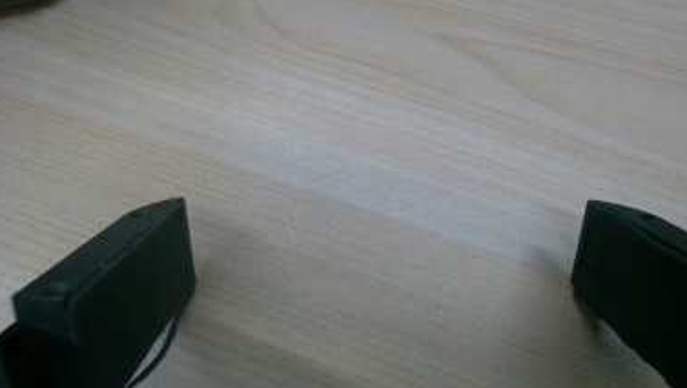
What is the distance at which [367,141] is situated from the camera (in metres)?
0.116

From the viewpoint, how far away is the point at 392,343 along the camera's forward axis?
0.092 m

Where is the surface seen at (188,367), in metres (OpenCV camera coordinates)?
(-0.035, 0.039, 0.090)

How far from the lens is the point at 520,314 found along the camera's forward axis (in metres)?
0.094

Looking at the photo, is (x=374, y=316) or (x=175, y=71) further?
(x=175, y=71)

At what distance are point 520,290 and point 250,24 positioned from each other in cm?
12.0

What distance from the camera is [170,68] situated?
0.423ft

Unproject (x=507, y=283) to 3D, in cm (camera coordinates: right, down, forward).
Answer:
(4.0, 2.2, 9.7)

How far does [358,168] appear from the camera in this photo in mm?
112

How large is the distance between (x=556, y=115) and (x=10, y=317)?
15.4cm

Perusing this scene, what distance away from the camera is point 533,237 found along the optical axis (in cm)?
10.3

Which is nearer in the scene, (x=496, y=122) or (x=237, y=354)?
(x=237, y=354)

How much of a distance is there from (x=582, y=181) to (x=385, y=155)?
0.056m

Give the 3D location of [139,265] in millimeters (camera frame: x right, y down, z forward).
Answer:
(-33, 12, 65)

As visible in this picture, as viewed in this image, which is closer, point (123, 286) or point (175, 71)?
point (123, 286)

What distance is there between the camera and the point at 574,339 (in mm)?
91

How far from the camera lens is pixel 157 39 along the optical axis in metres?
0.135

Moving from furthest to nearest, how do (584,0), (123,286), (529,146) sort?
(584,0), (529,146), (123,286)

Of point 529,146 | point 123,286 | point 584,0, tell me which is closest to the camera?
point 123,286

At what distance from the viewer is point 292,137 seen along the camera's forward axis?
11.7cm

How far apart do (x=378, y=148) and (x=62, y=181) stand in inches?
3.52

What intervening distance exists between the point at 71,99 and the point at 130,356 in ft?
0.317

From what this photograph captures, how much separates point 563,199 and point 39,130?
0.154 meters
